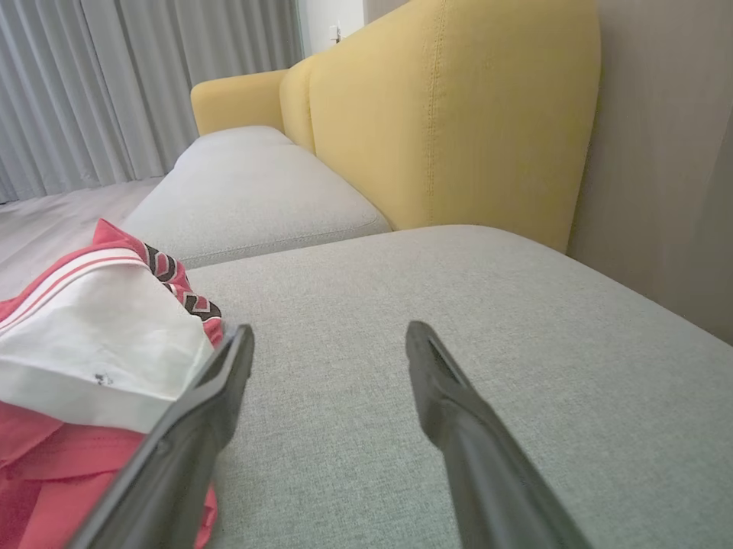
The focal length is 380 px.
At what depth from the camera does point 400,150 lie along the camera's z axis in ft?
2.222

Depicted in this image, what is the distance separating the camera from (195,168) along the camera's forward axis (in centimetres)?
118.2

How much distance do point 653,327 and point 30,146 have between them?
4181 millimetres

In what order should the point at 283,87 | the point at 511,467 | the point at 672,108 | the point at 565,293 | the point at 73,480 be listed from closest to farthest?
the point at 511,467 → the point at 73,480 → the point at 565,293 → the point at 672,108 → the point at 283,87

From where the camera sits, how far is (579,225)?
732 mm

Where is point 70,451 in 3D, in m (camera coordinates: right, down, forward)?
(-0.139, 0.083, 0.155)

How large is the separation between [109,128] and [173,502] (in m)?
3.965

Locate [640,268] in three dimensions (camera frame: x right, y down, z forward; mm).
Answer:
(428, -7, 632)

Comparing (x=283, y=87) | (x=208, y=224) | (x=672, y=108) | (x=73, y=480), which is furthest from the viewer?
(x=283, y=87)

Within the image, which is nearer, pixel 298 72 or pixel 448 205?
pixel 448 205

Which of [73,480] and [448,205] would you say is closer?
[73,480]

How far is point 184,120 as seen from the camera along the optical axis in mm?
3268

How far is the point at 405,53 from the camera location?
622 millimetres

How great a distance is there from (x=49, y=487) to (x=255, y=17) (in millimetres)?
3835

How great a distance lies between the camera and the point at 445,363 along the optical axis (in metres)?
0.091

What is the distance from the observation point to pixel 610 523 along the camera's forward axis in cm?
17.3

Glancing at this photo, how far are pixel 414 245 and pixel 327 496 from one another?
1.080ft

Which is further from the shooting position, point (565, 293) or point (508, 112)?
point (508, 112)

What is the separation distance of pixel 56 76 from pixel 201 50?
3.912 feet

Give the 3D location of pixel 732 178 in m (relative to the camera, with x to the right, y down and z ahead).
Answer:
(0.484, -0.126, 0.540)

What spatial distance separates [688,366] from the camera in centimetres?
26.5

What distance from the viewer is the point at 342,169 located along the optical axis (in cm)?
112.4

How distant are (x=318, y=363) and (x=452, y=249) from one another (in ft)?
0.790
